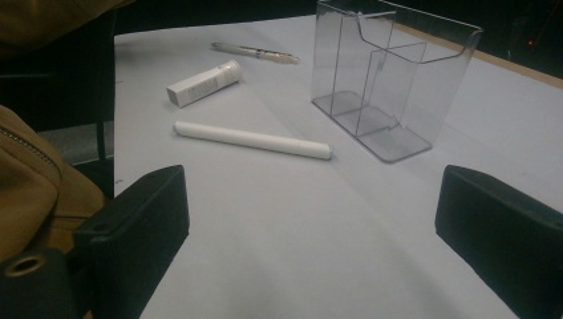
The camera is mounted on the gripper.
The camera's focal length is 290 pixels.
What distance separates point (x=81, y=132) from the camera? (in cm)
141.5

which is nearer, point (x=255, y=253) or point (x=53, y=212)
point (x=255, y=253)

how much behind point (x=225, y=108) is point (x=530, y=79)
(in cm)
7.2

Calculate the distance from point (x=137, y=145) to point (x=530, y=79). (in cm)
48.7

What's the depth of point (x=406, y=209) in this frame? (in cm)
20.4

